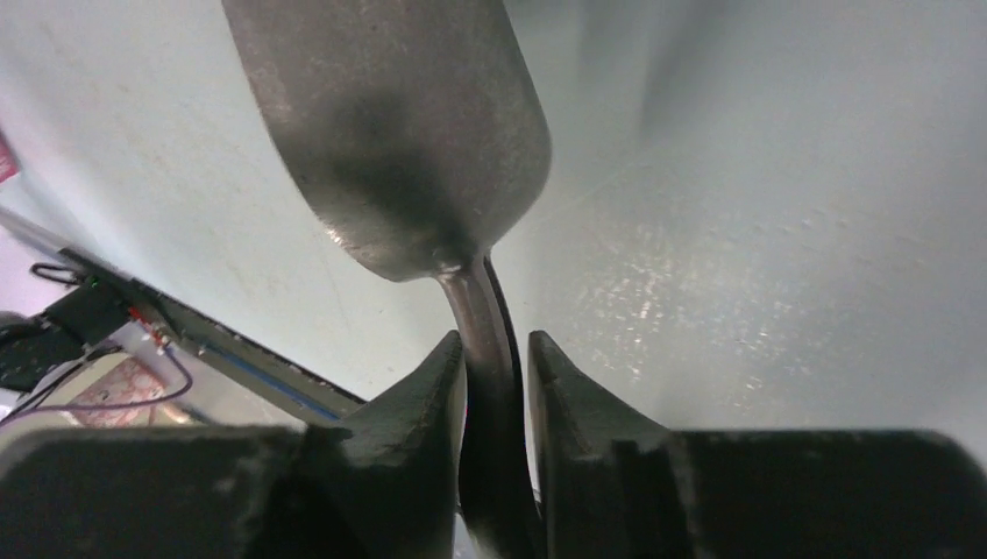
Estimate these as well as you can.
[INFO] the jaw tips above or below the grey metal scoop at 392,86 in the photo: Below
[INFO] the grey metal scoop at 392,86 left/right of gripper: Left
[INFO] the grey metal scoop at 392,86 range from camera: 9 cm
